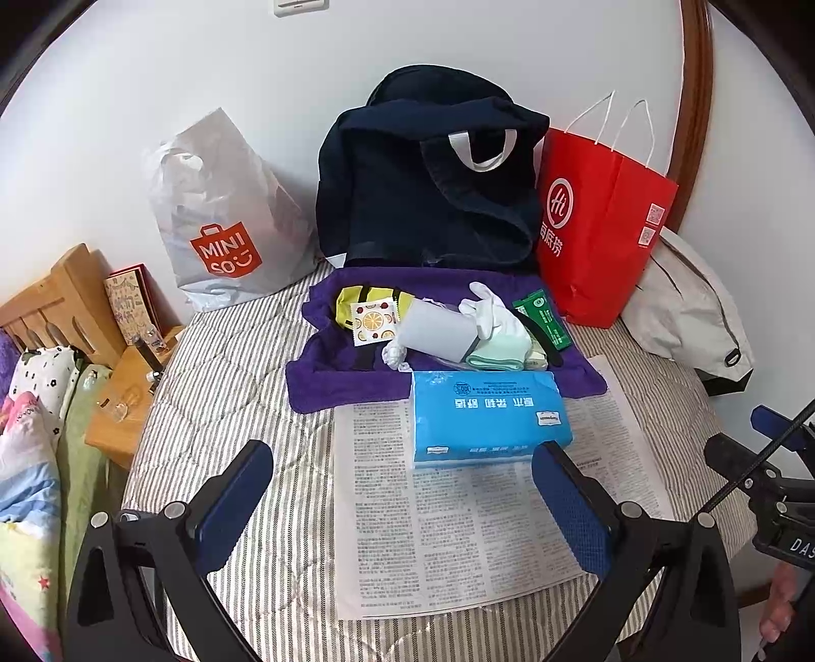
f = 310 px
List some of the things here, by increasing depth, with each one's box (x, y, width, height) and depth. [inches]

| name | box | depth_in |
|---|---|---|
| newspaper sheet | [333, 356, 341, 264] | 9.8 |
| blue tissue pack | [414, 371, 159, 97] | 10.8 |
| red paper bag | [537, 125, 140, 203] | 12.2 |
| purple cloth | [286, 267, 321, 146] | 13.0 |
| white plastic bag | [148, 108, 169, 203] | 13.9 |
| red paper bag | [191, 222, 71, 56] | 14.7 |
| dark blue backpack | [316, 65, 233, 205] | 14.8 |
| white glove | [459, 282, 73, 88] | 14.8 |

